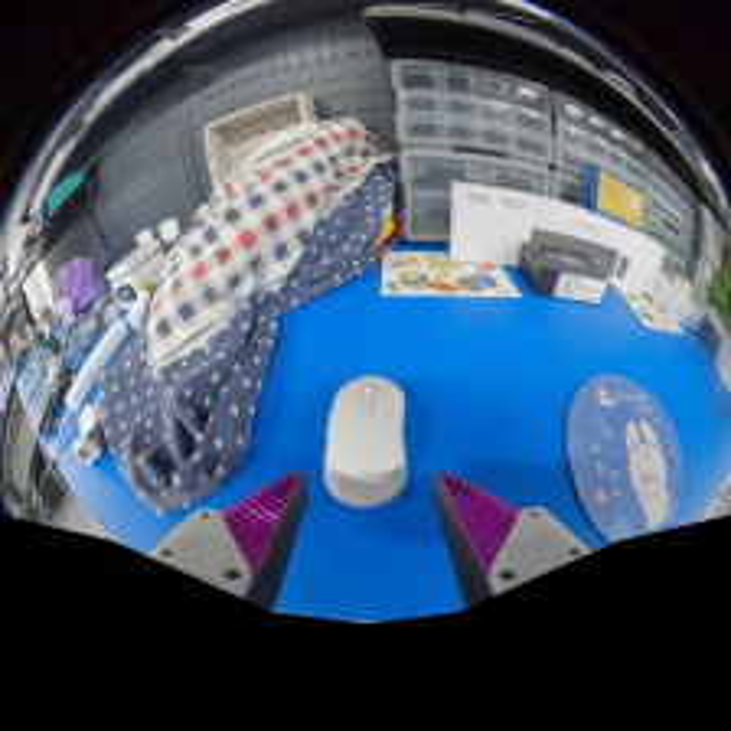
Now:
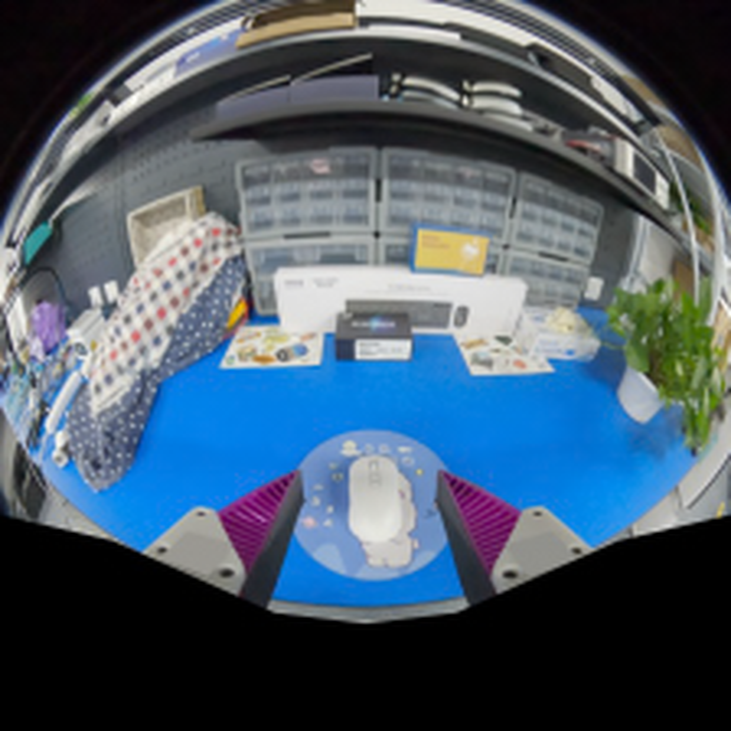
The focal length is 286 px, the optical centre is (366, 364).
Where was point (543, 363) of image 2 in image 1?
[676, 325]
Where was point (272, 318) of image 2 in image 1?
[426, 245]
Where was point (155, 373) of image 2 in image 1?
[271, 301]
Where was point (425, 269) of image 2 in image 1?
[603, 212]
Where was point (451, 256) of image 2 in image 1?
[622, 205]
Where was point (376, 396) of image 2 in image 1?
[595, 338]
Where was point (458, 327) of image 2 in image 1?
[619, 278]
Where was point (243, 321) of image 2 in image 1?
[390, 244]
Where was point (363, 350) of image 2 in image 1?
[565, 286]
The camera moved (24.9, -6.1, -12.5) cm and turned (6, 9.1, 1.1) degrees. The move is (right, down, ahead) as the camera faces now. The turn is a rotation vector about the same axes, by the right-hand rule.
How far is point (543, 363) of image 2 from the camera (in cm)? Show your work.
Same point in image 1: (676, 325)
Lens distortion: too large to triangulate
Estimated depth: about 54.0 cm
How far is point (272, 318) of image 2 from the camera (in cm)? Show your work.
Same point in image 1: (426, 245)
Lens distortion: too large to triangulate
Estimated depth: about 66.4 cm
